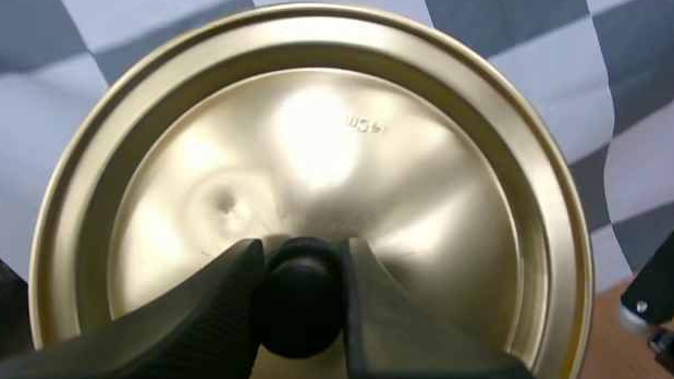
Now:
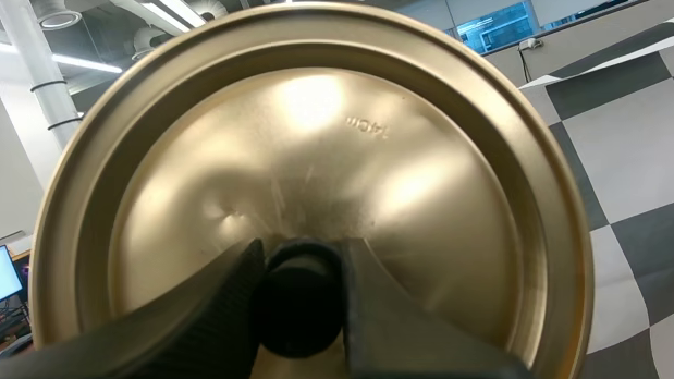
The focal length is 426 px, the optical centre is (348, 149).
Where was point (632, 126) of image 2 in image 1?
out of view
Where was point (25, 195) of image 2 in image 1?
out of view
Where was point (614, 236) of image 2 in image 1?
[593, 32]
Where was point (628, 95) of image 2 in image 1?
out of view
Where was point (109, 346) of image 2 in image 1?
on the gripper
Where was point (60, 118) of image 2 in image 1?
out of view
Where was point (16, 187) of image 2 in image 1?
out of view
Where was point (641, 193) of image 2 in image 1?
out of view
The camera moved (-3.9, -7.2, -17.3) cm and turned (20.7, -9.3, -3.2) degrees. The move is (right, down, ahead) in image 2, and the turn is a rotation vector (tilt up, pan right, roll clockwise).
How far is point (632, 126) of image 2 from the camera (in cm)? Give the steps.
Same point in image 1: out of view, so can't triangulate
Estimated depth ≈ 58.8 cm
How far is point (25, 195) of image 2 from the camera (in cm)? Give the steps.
Same point in image 1: out of view, so can't triangulate
Estimated depth ≈ 376.8 cm
